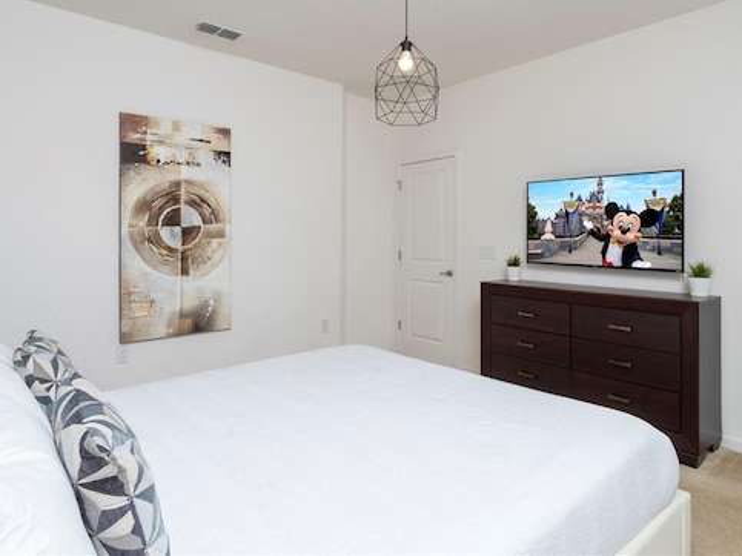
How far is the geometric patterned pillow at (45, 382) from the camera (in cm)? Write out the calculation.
Edge pixels: (31, 330), (52, 423)
Physical size ≈ 28.7 cm
Apparent size = √((52 - 31)² + (423 - 330)²) = 95 px
Focal length ≈ 490 px
Distance from the camera = focal length · physical size / apparent size = 490 · 28.7 / 95 = 148.0 cm
